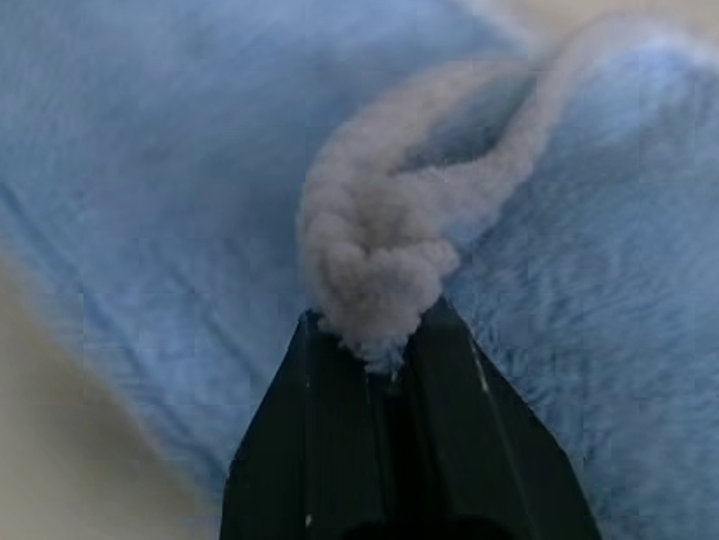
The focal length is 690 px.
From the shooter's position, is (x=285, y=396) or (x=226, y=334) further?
(x=226, y=334)

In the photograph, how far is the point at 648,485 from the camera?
86 millimetres

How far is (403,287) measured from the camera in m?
0.08

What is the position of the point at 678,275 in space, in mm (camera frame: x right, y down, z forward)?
(45, 1, 101)

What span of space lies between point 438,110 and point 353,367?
0.05 m

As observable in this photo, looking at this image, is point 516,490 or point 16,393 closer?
point 516,490

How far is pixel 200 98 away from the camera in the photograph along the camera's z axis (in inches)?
4.93

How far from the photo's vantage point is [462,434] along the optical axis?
65mm

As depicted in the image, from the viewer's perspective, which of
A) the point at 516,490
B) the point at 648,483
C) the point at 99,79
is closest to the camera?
the point at 516,490

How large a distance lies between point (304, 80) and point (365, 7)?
0.088 feet

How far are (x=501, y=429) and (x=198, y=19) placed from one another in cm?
10.6

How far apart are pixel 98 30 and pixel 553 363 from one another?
4.06 inches

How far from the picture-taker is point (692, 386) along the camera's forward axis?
0.09m

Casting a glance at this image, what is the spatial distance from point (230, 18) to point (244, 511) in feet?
0.35

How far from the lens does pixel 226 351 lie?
0.318 feet

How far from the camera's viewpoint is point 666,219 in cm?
10.5

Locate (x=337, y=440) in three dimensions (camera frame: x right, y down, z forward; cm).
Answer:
(-0.2, 1.6, 6.5)

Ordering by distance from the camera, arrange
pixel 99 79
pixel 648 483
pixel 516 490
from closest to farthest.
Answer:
1. pixel 516 490
2. pixel 648 483
3. pixel 99 79

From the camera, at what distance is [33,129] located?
0.12 meters

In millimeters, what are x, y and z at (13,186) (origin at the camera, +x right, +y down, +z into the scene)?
(-58, -14, 109)

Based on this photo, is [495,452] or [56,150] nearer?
[495,452]

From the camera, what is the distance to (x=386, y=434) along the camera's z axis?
69 millimetres
